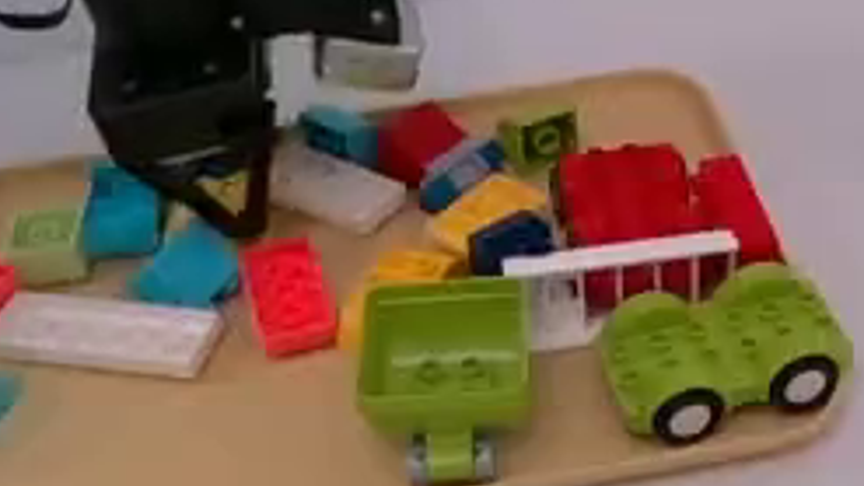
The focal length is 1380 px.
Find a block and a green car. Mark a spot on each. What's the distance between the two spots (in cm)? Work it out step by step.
Block: at (75, 330), depth ≈ 57.9 cm
Green car: at (764, 344), depth ≈ 53.9 cm
Offset in the image plane ≈ 28.7 cm
Depth offset = 57.9 − 53.9 = 4.0 cm
Distance = √(offset in the image plane² + depth offset²) = √(28.7² + 4.0²) = 29.0 cm
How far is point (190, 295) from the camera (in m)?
0.594
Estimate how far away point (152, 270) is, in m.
0.594
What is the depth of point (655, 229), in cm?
58.6
